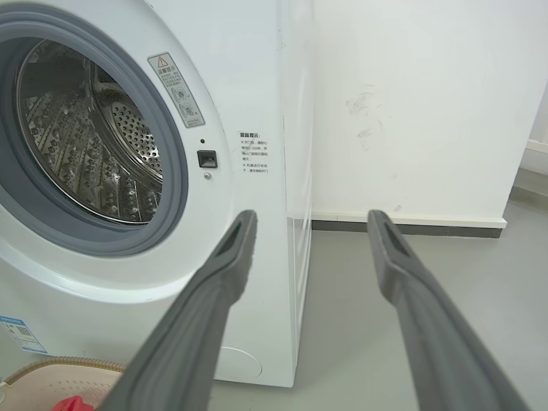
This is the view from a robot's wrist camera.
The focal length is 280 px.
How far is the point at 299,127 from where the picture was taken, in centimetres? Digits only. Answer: 44.6
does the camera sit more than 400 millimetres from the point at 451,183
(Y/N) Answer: Y
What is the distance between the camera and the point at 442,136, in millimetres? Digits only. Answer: 830
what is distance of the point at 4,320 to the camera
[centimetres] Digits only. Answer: 60.6
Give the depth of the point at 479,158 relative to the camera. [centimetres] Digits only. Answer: 83.5
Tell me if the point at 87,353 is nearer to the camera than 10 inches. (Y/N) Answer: N
